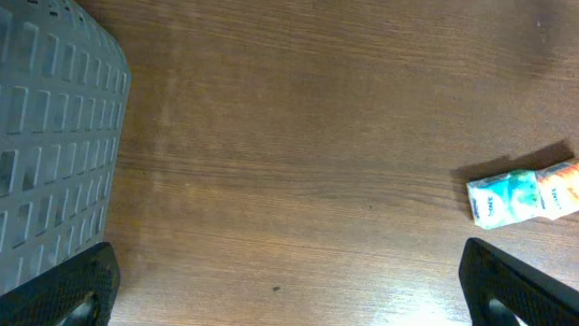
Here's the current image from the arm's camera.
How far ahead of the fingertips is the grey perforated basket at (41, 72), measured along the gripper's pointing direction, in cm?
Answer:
14.0 centimetres ahead.
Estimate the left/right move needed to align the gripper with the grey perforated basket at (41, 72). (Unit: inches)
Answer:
Something like 6.2 inches to the left.
